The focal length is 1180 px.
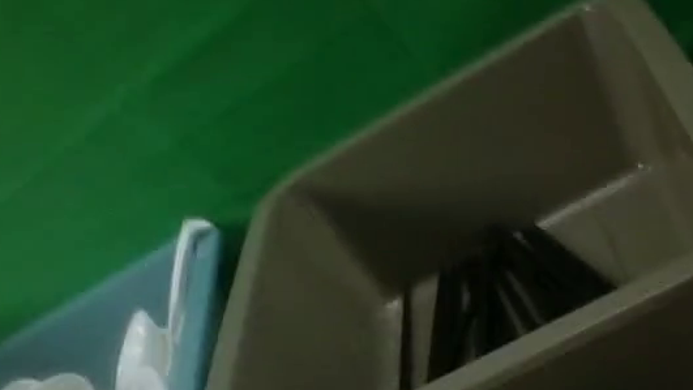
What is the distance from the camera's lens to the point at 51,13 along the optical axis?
1.692 feet

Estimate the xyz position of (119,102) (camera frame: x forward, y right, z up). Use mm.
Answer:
(537, -102, 41)

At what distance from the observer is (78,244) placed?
0.574m

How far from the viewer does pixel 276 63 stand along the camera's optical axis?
1.719 ft

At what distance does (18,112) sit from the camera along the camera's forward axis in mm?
540

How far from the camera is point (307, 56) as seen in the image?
0.522 meters

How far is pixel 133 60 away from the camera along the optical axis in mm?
526

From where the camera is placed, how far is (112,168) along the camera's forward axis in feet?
1.816

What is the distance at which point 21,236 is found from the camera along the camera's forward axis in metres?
0.574

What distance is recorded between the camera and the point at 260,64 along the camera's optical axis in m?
0.524
